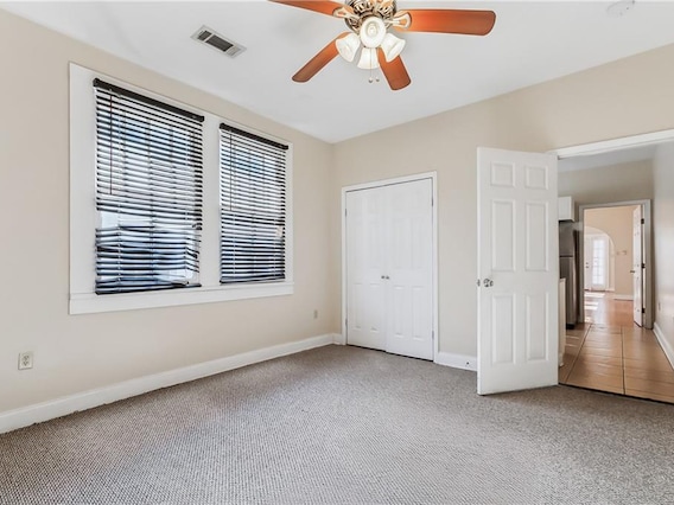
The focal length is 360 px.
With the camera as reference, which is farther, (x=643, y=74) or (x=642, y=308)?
(x=642, y=308)

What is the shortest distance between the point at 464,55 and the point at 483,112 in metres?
0.98

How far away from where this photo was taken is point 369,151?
15.2ft

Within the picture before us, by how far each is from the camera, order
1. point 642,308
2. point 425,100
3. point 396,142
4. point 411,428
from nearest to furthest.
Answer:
point 411,428 → point 425,100 → point 396,142 → point 642,308

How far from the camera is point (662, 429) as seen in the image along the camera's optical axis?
7.76 ft

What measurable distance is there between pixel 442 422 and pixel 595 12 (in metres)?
3.00

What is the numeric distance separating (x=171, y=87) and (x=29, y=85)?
42.3 inches

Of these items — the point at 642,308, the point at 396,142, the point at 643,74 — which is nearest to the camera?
the point at 643,74

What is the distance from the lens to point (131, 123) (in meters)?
2.95

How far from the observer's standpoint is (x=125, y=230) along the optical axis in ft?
9.44

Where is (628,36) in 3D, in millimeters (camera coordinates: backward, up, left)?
(-2693, 1623, -2181)

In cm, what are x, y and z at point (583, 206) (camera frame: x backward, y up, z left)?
(-649, 83, -445)

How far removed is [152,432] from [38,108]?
2.38 metres

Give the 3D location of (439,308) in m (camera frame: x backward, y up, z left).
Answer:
(-3.97, -0.63, -1.14)

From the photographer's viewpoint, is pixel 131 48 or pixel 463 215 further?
pixel 463 215

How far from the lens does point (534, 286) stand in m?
3.24

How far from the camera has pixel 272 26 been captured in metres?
2.53

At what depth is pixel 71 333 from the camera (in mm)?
2603

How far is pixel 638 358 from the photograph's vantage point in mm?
4056

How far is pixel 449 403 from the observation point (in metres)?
2.84

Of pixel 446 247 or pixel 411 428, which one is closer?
pixel 411 428

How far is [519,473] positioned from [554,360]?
1.71 meters

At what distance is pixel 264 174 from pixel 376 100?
149 centimetres
